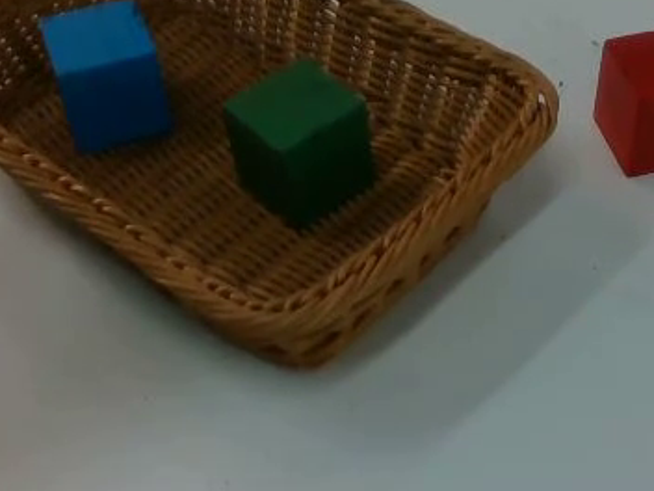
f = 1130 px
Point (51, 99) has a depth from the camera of 0.615 meters.
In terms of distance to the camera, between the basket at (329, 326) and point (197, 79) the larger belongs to point (197, 79).
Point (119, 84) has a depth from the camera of 0.560 meters.
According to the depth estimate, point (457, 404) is 0.470 meters from the camera.
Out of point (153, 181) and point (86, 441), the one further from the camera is point (153, 181).
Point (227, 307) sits 0.433 meters from the camera.
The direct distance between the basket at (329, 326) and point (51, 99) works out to 0.241 meters.
